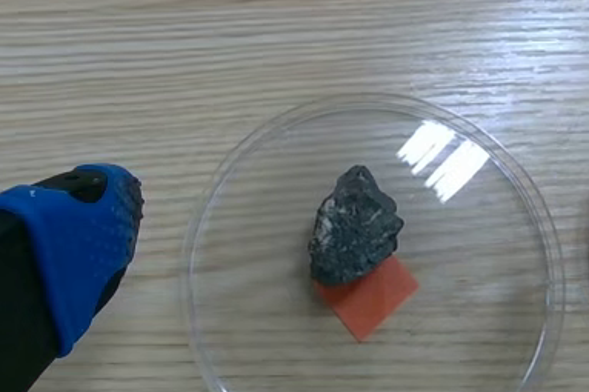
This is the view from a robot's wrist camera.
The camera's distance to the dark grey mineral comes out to 140 mm.
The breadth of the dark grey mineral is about 24 mm.
